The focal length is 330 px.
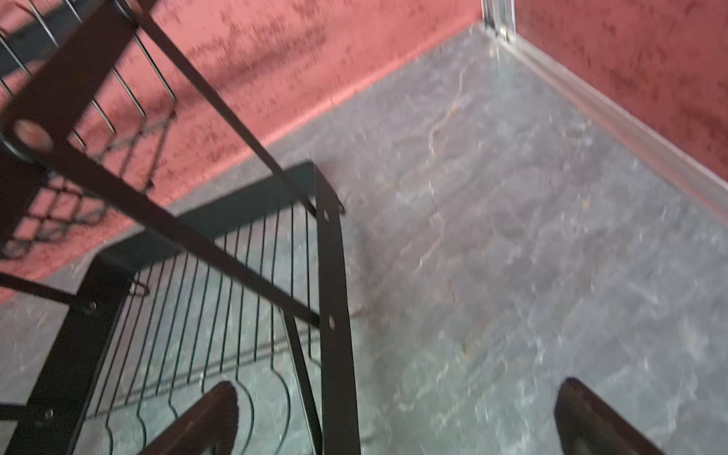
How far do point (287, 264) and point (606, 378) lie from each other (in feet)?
0.972

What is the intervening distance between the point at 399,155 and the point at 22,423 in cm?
40.6

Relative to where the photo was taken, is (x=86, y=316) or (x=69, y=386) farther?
(x=86, y=316)

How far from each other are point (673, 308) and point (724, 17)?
19.9 cm

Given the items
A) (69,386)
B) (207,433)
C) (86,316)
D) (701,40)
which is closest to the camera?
(207,433)

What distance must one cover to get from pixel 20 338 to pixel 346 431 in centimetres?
55.5

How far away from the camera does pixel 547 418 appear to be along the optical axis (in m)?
0.211

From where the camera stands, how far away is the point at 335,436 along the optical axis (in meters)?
0.207

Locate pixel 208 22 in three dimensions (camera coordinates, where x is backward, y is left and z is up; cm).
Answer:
(-39.9, 18.3, 22.9)

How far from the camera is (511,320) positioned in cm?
24.7

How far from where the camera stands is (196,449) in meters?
0.084

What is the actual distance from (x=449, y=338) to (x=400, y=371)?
0.151 ft

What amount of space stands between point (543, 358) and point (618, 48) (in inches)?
11.95

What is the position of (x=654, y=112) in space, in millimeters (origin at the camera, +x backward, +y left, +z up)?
(-303, -295, 109)

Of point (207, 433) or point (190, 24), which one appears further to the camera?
point (190, 24)

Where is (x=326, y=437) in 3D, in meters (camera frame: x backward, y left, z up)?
(-0.199, 0.021, -0.114)

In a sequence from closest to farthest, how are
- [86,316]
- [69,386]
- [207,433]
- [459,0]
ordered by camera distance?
[207,433], [69,386], [86,316], [459,0]

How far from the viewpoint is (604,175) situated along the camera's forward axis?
0.268 metres

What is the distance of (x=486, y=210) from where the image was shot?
300mm

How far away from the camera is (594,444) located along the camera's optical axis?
73 mm

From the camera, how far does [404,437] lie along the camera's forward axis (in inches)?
9.53

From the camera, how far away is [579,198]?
267 mm

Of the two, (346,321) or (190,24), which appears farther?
(190,24)
